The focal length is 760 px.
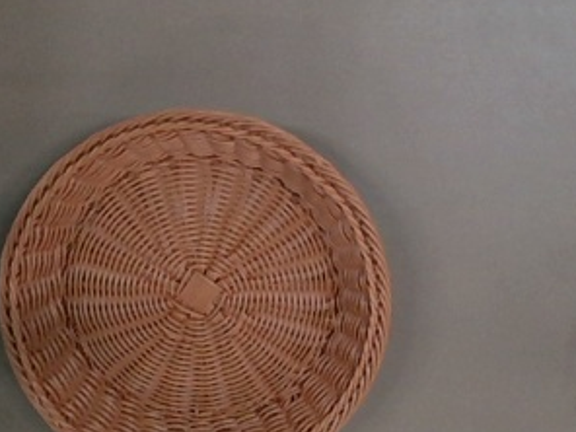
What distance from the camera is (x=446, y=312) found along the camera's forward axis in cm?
63.0

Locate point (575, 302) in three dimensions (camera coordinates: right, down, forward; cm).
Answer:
(24.1, 7.3, 63.2)

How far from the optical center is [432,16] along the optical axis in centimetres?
58.9

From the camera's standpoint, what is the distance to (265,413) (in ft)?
2.020

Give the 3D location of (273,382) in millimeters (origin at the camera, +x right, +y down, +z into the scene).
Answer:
(-12, 136, 620)

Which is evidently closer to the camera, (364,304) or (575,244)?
(364,304)

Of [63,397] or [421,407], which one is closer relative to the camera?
[63,397]

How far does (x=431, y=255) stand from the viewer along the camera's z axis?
2.041 feet

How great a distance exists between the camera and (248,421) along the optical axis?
2.018 feet

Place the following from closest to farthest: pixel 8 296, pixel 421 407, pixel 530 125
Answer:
pixel 8 296, pixel 530 125, pixel 421 407

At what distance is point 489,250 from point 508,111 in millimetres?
114

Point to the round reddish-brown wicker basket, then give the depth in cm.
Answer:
(193, 296), 60.9 cm

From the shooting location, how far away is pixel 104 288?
23.90 inches

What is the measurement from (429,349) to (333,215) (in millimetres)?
154

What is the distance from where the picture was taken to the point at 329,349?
0.607 meters

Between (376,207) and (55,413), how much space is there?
0.298 meters

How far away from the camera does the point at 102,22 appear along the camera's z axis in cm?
58.6

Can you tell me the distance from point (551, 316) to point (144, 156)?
360 mm
